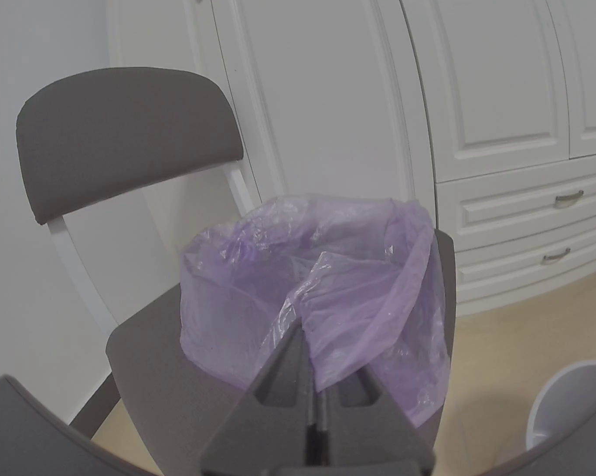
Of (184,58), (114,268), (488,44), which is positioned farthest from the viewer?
(114,268)

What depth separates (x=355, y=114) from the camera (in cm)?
39.8

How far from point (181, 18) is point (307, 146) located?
46.3 centimetres

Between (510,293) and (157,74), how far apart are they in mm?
1024

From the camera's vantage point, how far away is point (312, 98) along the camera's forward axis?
401 millimetres

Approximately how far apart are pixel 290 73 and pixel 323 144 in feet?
0.544

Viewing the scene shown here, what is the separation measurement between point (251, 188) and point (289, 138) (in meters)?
0.150

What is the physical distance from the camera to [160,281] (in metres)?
0.886

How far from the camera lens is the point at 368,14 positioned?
0.293m

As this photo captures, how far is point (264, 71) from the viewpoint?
392mm

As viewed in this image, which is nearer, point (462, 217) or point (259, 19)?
point (259, 19)

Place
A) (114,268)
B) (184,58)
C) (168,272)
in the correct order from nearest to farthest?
(184,58), (114,268), (168,272)

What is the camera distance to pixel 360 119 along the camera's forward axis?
1.317 feet

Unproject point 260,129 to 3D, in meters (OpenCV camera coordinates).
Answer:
(-0.085, -0.233, 0.454)

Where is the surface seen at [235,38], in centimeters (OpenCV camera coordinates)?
(-14.5, -42.3, 36.6)

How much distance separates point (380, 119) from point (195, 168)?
0.366 metres

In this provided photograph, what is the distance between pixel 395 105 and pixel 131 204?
950 mm

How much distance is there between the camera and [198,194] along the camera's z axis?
56.6cm

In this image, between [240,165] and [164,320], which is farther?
[240,165]

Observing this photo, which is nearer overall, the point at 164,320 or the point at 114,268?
the point at 164,320

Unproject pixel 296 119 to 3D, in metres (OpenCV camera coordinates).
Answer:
(-0.006, -0.245, 0.429)

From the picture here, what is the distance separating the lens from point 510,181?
0.372 metres

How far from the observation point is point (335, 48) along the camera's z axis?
34.2 cm
